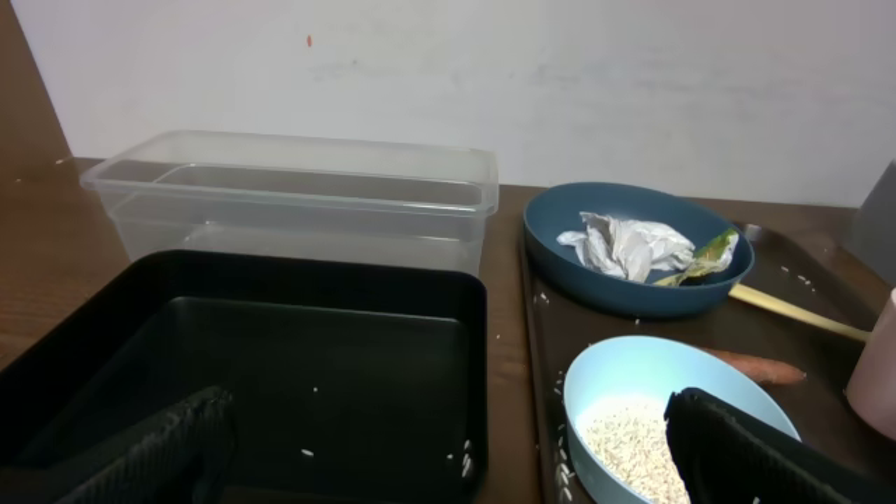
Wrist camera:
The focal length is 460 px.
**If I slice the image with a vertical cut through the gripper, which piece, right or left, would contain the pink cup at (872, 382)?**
Right.

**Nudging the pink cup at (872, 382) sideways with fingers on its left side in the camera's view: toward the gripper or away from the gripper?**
Away from the gripper.

